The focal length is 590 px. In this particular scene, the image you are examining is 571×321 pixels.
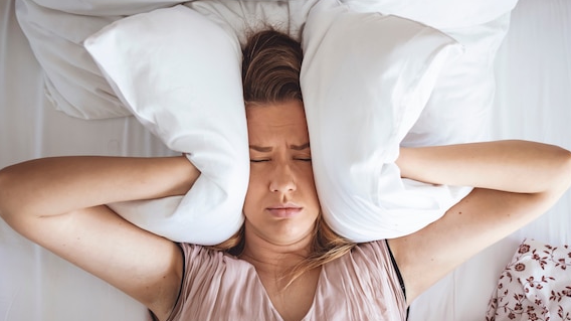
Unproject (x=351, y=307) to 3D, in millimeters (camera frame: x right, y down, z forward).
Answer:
(134, 300, 1191)

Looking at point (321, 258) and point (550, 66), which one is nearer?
point (321, 258)

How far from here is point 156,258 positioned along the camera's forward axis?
1.19 metres

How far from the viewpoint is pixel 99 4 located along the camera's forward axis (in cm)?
122

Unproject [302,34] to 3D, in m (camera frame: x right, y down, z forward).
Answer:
(0.04, -0.27, 1.26)

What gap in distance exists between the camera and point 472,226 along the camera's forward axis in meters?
1.23

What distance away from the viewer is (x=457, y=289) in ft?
4.55

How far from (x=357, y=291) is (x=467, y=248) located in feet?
0.84

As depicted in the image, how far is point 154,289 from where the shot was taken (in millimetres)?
1213

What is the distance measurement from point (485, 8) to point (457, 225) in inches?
18.7

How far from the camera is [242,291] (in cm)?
121

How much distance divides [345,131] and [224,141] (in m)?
0.21

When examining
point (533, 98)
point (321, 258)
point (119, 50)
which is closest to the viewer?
point (119, 50)

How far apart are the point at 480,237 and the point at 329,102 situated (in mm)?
462

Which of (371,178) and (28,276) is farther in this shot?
(28,276)

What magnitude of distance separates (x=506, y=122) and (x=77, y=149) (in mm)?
1027

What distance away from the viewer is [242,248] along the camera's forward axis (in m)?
1.29

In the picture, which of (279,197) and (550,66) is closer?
(279,197)

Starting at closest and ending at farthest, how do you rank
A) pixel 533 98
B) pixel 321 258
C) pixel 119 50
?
pixel 119 50 < pixel 321 258 < pixel 533 98

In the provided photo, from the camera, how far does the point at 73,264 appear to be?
1.24 metres

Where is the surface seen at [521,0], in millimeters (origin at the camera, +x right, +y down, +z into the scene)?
(598, -404, 1512)

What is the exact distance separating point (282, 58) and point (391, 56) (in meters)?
0.25

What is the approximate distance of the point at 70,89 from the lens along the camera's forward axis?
130 cm
